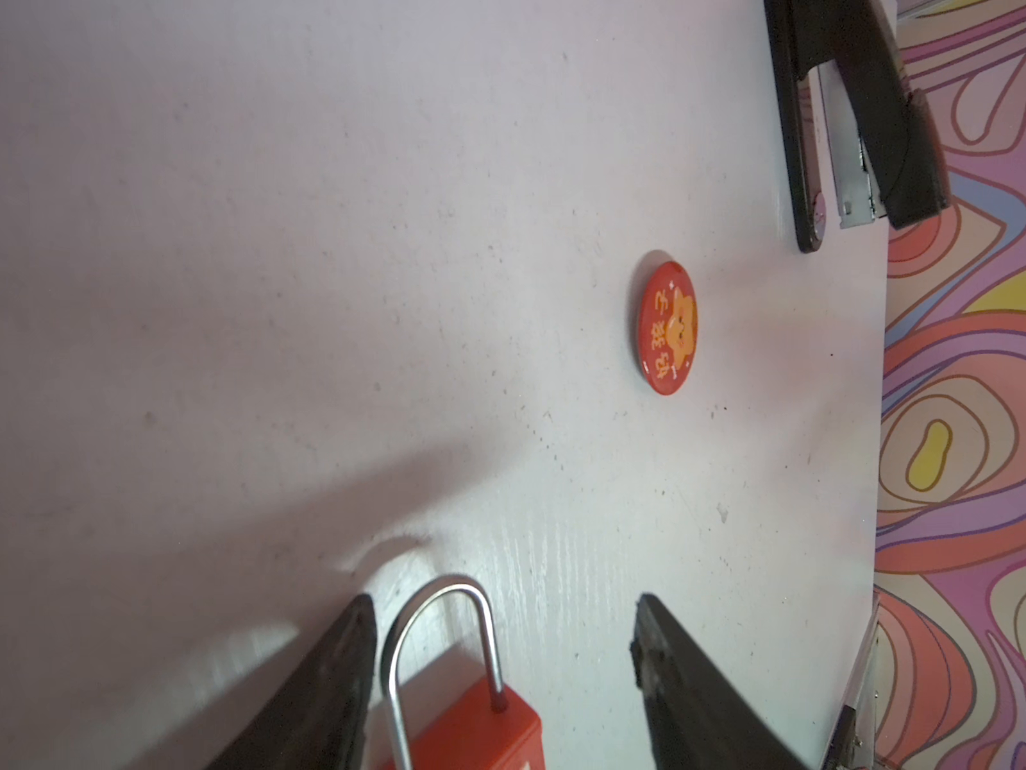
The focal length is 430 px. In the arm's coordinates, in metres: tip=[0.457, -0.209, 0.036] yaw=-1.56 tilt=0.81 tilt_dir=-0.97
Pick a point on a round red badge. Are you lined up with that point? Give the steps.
Round red badge: pixel (669, 300)
Where the gripper would land if lowered straight down: (447, 590)
Gap right in the picture ≈ 0.099 m
Gap up in the picture ≈ 0.076 m
Picture right, in the arm's axes = (cos(yaw), sin(yaw)) = (cos(-1.56), sin(-1.56)) = (0.011, -1.000)
Picture up, in the arm's axes = (-sin(yaw), cos(yaw)) = (1.000, 0.011)
Move = gap right * picture right + gap up * picture up = 0.099 * (0.011, -1.000) + 0.076 * (1.000, 0.011) = (0.077, -0.098) m
New position = tip + move = (0.457, -0.209) + (0.077, -0.098) = (0.534, -0.307) m
Length of the move = sqrt(0.077^2 + (-0.098)^2) = 0.125 m
Lined up (within 0.02 m)? 0.125 >= 0.02, so no
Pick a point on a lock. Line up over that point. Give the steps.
Lock: pixel (485, 733)
Where the gripper would land if lowered straight down: (447, 590)
Gap right in the picture ≈ 0.005 m
Gap up in the picture ≈ -0.032 m
Picture right, in the arm's axes = (cos(yaw), sin(yaw)) = (cos(-1.56), sin(-1.56)) = (0.011, -1.000)
Picture up, in the arm's axes = (-sin(yaw), cos(yaw)) = (1.000, 0.011)
Move = gap right * picture right + gap up * picture up = 0.005 * (0.011, -1.000) + (-0.032) * (1.000, 0.011) = (-0.032, -0.005) m
New position = tip + move = (0.457, -0.209) + (-0.032, -0.005) = (0.425, -0.214) m
Length of the move = sqrt((-0.032)^2 + (-0.005)^2) = 0.032 m
Lined up already (within 0.02 m)? 0.032 >= 0.02, so no
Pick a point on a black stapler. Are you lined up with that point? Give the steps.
Black stapler: pixel (892, 180)
Where the gripper would land if lowered straight down: (447, 590)
Gap right in the picture ≈ 0.270 m
Gap up in the picture ≈ 0.148 m
Picture right, in the arm's axes = (cos(yaw), sin(yaw)) = (cos(-1.56), sin(-1.56)) = (0.011, -1.000)
Picture up, in the arm's axes = (-sin(yaw), cos(yaw)) = (1.000, 0.011)
Move = gap right * picture right + gap up * picture up = 0.270 * (0.011, -1.000) + 0.148 * (1.000, 0.011) = (0.151, -0.268) m
New position = tip + move = (0.457, -0.209) + (0.151, -0.268) = (0.608, -0.477) m
Length of the move = sqrt(0.151^2 + (-0.268)^2) = 0.308 m
Lined up (within 0.02 m)? 0.308 >= 0.02, so no
